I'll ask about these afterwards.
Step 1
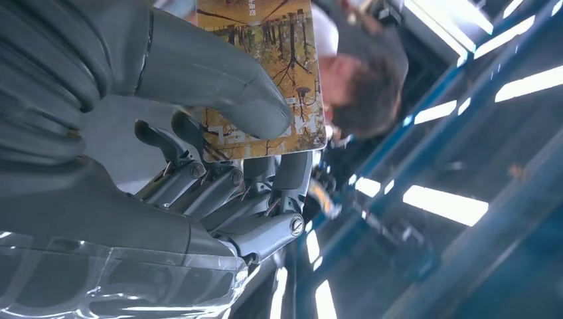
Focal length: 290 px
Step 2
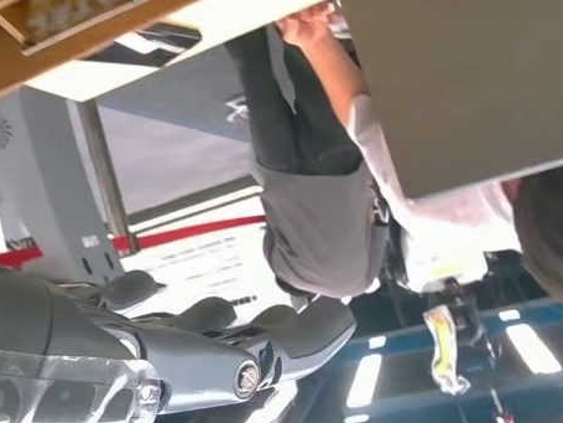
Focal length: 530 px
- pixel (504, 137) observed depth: 28 centimetres
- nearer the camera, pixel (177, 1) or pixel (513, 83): Pixel (177, 1)
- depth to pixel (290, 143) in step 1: 13 centimetres
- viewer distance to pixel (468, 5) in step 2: 31 centimetres
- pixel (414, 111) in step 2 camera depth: 30 centimetres
